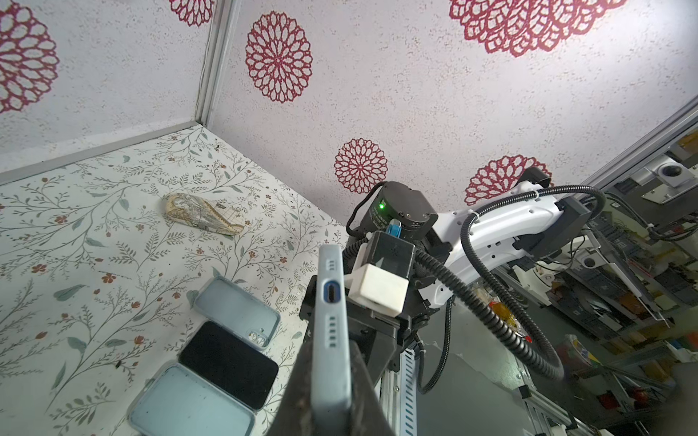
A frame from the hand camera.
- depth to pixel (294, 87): 714 mm
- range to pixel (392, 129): 700 mm
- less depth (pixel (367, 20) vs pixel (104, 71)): pixel (104, 71)
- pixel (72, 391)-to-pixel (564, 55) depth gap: 245 mm
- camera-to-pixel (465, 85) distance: 607 mm
